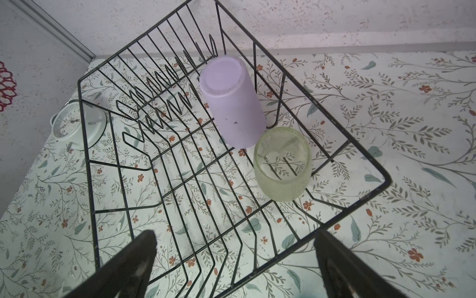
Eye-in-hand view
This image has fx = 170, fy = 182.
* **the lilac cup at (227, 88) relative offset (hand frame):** Left by 8 millimeters, up by 56 millimeters, forward by 137 millimeters
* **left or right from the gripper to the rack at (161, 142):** Left
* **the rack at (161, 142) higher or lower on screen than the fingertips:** Higher
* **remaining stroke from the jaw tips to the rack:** 290 millimeters
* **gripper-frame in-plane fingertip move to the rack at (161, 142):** Left by 172 millimeters, down by 82 millimeters
